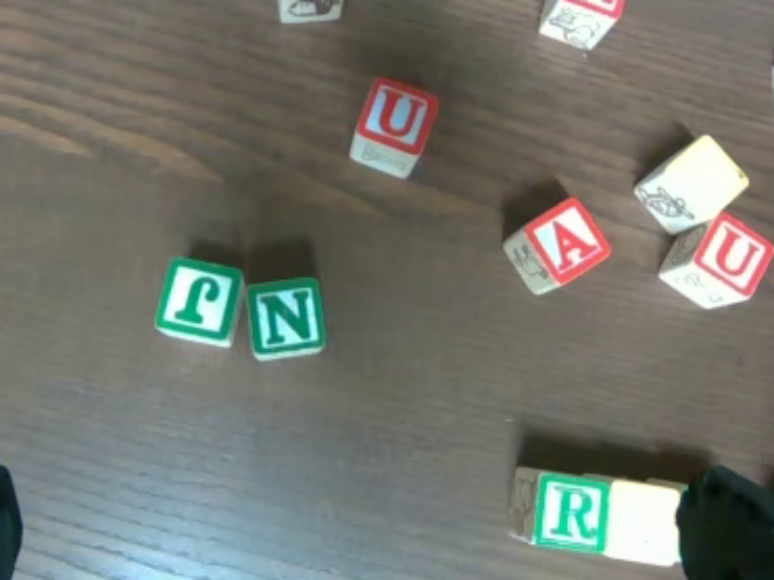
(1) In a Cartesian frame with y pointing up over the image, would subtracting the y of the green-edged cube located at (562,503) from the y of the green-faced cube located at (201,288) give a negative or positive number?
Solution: positive
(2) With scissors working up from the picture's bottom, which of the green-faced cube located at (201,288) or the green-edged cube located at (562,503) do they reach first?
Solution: the green-edged cube
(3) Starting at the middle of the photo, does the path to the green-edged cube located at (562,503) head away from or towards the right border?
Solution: towards
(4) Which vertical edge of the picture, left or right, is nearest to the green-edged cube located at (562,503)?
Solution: right
